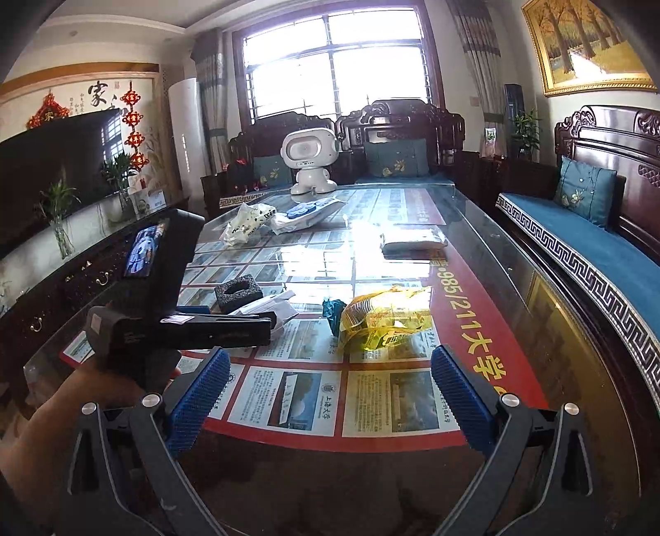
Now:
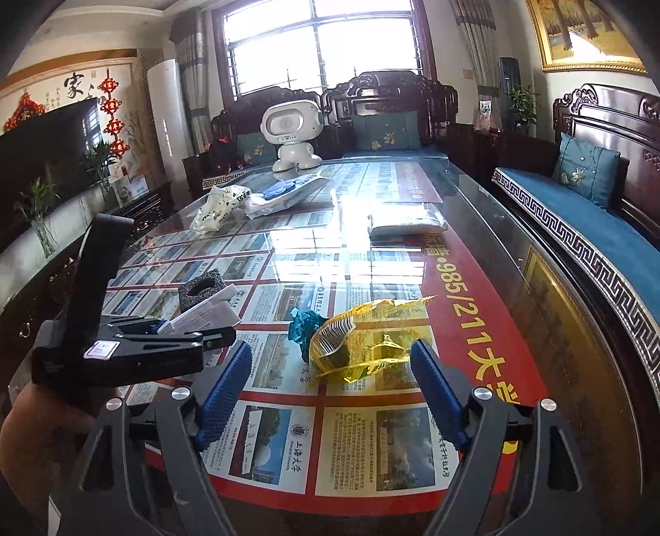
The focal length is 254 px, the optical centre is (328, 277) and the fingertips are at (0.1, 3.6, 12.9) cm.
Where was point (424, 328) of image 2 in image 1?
[426, 317]
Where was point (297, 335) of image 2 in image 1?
[329, 314]
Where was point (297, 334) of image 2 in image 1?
[329, 313]
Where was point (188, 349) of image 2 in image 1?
[257, 322]
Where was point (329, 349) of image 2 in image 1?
[355, 321]
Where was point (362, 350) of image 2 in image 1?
[378, 327]
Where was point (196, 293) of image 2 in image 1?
[233, 292]
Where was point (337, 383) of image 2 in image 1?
[358, 353]
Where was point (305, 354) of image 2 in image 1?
[336, 327]
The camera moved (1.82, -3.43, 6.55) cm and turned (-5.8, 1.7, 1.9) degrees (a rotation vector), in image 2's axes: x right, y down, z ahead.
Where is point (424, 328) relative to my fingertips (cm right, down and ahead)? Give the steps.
Same point in image 1: (426, 317)
Lens distortion: small
With the camera's turn undone = (426, 317) rotated by (5.8, -1.7, -1.9) degrees = (417, 288)
Shift in y = 288 - 328 = -40 px
Pixels from centre = 288 - 277 = 11 px
Depth = (focal length × move down - pixels from centre × move ahead) / shift = (254 × (-3.43) - 11 × 6.55) / (-40) = (-871.22 - 72.05) / (-40) = -943.27 / (-40) = 23.6 cm
Right of the camera ≈ 9.5 cm
Down from the camera ≈ 5.1 cm
From the fingertips = (right, down, depth) - fingertips = (9.5, 5.1, 23.6) - (0.1, 3.6, 12.9) = (9.4, 1.5, 10.7) cm
Between the fingers? no
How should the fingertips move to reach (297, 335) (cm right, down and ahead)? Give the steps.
Same point in image 1: (329, 314)
Lens distortion: small
With the camera's turn undone = (329, 314) rotated by (5.8, -1.7, -1.9) degrees = (322, 288)
Shift in y = 288 - 335 = -47 px
Pixels from centre = 288 - 277 = 11 px
Depth = (focal length × move down - pixels from centre × move ahead) / shift = (254 × (-3.43) - 11 × 6.55) / (-47) = (-871.22 - 72.05) / (-47) = -943.27 / (-47) = 20.1 cm
Right of the camera ≈ -2.5 cm
Down from the camera ≈ 4.8 cm
From the fingertips = (right, down, depth) - fingertips = (-2.5, 4.8, 20.1) - (0.1, 3.6, 12.9) = (-2.6, 1.2, 7.2) cm
Between the fingers? no
